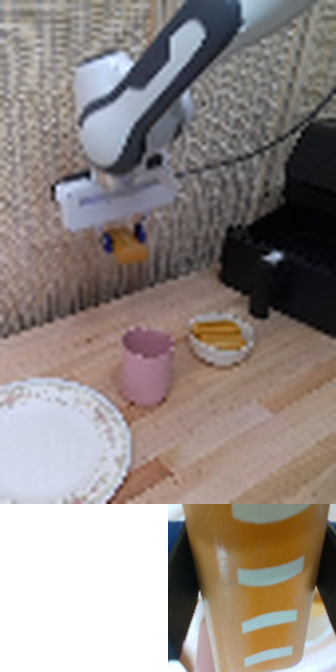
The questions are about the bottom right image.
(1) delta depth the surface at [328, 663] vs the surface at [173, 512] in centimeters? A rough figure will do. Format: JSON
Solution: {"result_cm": 20}
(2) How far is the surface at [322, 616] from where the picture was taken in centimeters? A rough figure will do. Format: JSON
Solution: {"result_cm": 30}
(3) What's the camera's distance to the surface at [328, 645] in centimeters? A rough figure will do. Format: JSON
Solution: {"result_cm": 39}
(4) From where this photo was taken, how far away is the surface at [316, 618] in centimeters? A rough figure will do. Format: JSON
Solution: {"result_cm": 31}
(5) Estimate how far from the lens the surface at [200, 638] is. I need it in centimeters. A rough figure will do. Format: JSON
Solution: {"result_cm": 29}
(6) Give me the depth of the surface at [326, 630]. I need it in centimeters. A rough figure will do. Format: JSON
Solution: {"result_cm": 30}
